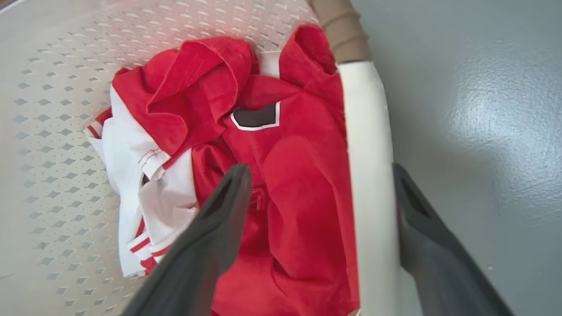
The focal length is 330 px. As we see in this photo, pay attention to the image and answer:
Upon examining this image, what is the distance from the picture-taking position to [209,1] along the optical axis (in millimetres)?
163

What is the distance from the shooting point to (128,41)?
0.21 m

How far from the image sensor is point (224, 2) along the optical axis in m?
0.16

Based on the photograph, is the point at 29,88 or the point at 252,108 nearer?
the point at 252,108

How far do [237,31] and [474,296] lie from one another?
0.17 meters

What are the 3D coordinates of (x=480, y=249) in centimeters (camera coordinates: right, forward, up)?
(12.5, 19.9, -5.7)

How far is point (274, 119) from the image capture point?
190 millimetres

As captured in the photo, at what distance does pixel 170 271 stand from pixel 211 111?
151 mm

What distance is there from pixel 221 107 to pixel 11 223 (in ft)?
0.58

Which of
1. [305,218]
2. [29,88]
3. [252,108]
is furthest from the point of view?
[29,88]

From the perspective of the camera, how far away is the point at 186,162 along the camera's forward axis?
0.22 metres

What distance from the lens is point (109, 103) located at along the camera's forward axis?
0.840 ft

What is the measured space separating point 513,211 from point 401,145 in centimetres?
7.6

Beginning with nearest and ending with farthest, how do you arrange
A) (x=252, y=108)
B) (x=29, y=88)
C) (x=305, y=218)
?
(x=305, y=218) → (x=252, y=108) → (x=29, y=88)

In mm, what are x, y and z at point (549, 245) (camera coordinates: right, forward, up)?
(157, 181, -52)

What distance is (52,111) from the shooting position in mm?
241

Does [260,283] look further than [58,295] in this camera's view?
No

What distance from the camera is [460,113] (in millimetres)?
192

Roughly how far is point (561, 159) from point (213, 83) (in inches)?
8.11

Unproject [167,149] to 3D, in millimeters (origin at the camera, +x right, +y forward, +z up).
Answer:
(-74, 222, 5)

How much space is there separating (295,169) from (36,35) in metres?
0.17

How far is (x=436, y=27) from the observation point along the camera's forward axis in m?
0.19

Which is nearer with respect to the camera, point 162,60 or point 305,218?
point 305,218
